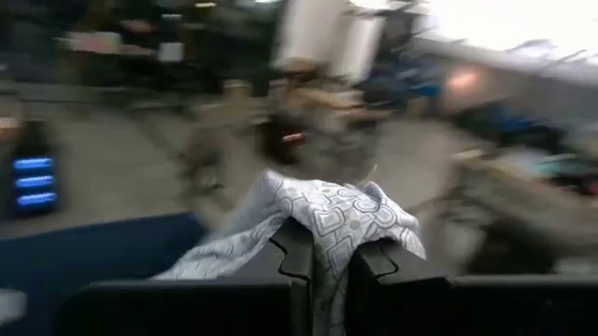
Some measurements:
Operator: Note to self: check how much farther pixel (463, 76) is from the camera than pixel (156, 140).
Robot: 0.60 metres
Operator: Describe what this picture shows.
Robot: A black gripper holds a pale patterned cloth in front of a blurry, cluttered indoor space.
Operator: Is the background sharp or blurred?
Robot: Heavily motion-blurred
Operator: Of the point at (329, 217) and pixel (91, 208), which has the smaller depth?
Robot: The point at (329, 217)
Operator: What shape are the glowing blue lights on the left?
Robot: Short horizontal bars
